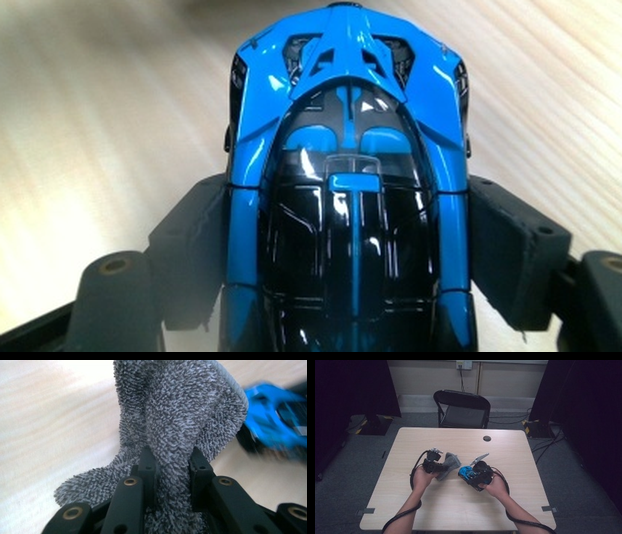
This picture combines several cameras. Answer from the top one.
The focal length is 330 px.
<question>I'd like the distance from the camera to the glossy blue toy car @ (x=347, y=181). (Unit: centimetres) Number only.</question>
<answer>7</answer>
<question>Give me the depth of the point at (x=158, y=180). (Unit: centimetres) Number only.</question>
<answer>16</answer>
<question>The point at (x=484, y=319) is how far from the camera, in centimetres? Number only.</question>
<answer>13</answer>
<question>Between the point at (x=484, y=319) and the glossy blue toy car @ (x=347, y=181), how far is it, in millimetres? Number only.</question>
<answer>102</answer>
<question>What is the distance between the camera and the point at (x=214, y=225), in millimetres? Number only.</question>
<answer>71</answer>
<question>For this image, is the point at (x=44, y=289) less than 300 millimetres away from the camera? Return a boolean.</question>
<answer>True</answer>
